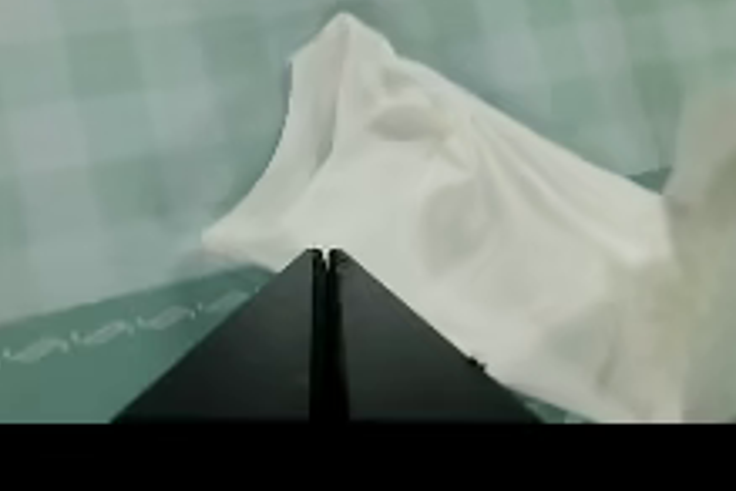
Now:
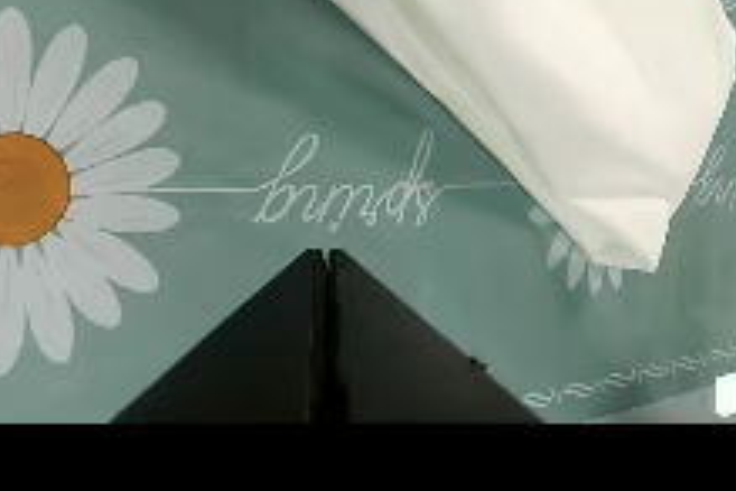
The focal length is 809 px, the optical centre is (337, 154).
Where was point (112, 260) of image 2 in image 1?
out of view
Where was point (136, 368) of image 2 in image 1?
out of view
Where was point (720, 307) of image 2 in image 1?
out of view
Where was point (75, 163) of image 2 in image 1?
out of view
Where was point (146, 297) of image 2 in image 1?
out of view
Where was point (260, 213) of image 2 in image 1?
out of view
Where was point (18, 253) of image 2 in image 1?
out of view
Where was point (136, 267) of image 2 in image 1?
out of view
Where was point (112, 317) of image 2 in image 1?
out of view
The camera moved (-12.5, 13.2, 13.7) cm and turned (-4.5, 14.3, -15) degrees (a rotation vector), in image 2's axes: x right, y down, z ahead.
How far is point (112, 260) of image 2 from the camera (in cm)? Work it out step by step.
In image 1: out of view, so can't triangulate
Depth ~ 29.2 cm
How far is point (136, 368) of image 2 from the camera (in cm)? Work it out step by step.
In image 1: out of view, so can't triangulate
Depth ~ 29.8 cm
